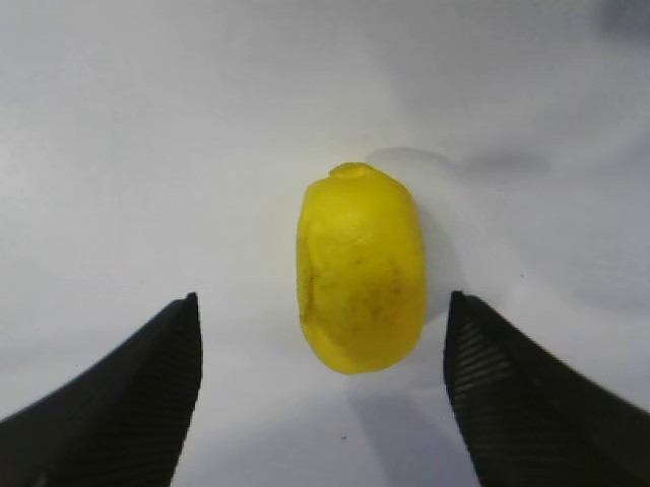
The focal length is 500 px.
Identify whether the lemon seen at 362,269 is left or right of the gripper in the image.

right

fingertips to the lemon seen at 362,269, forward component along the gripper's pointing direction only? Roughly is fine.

around 1 inch

